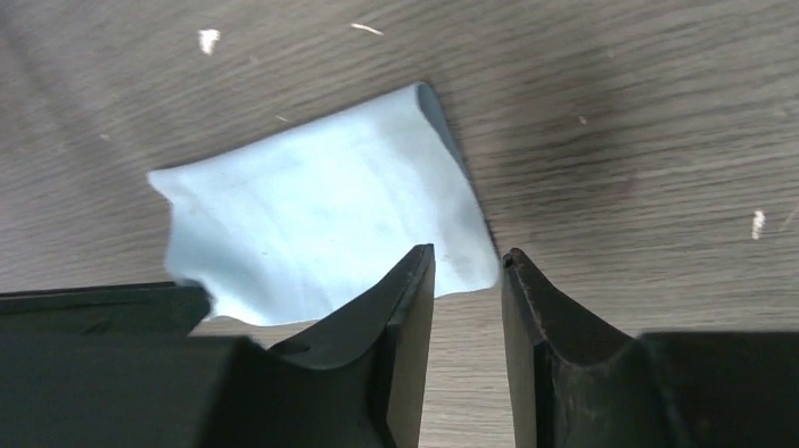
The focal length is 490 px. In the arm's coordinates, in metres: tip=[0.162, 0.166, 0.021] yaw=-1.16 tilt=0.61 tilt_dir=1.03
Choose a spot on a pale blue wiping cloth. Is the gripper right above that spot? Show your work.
Pale blue wiping cloth: pixel (304, 210)
Going straight down, the gripper lands at: (481, 239)
Error right in the image ~ -0.070 m
Error up in the image ~ 0.000 m
Image right, in the arm's axes = (cos(yaw), sin(yaw)) = (cos(-1.16), sin(-1.16)) = (0.399, -0.917)
Image up, in the arm's axes = (-sin(yaw), cos(yaw)) = (0.917, 0.399)
Move = error right * image right + error up * image up = -0.070 * (0.399, -0.917) + 0.000 * (0.917, 0.399) = (-0.028, 0.064) m
Target = tip + move = (0.162, 0.166) + (-0.028, 0.064) = (0.134, 0.230) m
Length of the move = sqrt((-0.028)**2 + 0.064**2) = 0.070 m
Lined up (within 0.02 m)? 0.070 >= 0.02, so no
